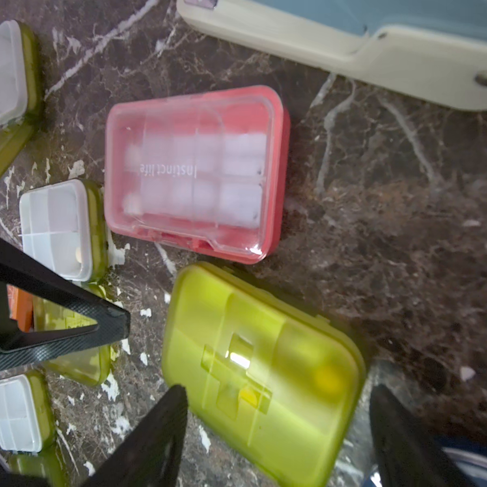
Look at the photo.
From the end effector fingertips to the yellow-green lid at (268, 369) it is 1.8 cm.
